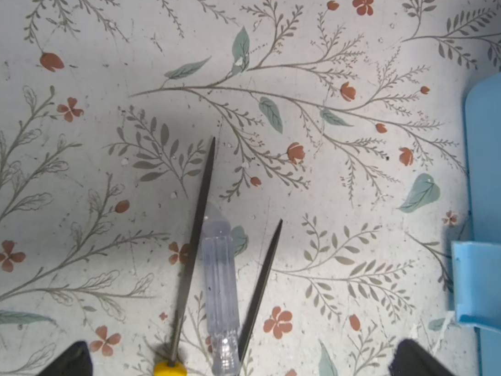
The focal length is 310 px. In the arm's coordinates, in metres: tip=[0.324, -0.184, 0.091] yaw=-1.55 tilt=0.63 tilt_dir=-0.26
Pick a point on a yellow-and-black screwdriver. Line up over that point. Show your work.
Yellow-and-black screwdriver: pixel (170, 373)
Spot straight below the gripper: (213, 306)
Offset right in the picture ≈ -0.022 m
Offset up in the picture ≈ -0.029 m
Picture right, in the arm's axes = (cos(yaw), sin(yaw)) = (cos(-1.55), sin(-1.55)) = (0.021, -1.000)
Picture up, in the arm's axes = (-sin(yaw), cos(yaw)) = (1.000, 0.021)
Move = offset right * picture right + offset up * picture up = -0.022 * (0.021, -1.000) + (-0.029) * (1.000, 0.021) = (-0.029, 0.021) m
New position = tip + move = (0.324, -0.184) + (-0.029, 0.021) = (0.295, -0.163) m
Length of the move = sqrt((-0.029)^2 + 0.021^2) = 0.036 m
Lined up before the move (within 0.02 m)? 0.036 >= 0.02, so no
